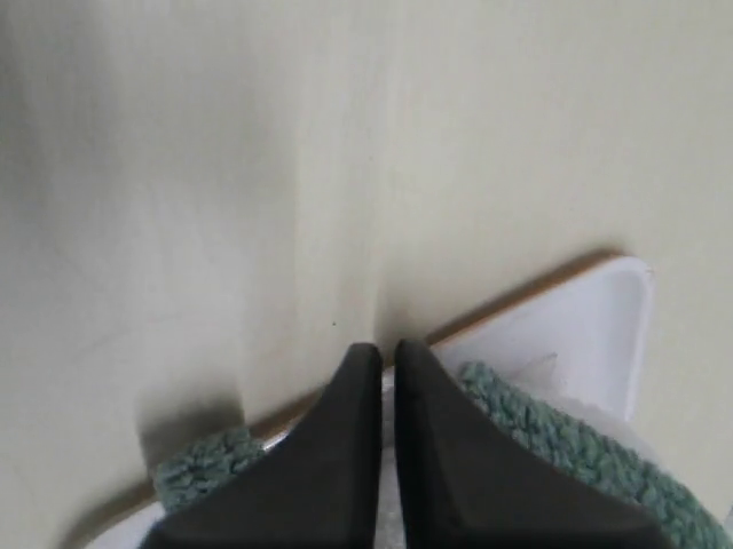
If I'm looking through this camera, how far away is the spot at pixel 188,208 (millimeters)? Approx. 144 mm
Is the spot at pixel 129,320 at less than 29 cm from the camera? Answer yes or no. Yes
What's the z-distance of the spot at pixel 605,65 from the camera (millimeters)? Approx. 186 mm
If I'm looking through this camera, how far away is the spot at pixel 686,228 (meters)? Approx. 0.26 m
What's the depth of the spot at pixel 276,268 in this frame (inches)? Approx. 7 in
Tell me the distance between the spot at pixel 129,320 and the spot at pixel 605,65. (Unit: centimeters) Approx. 17 cm
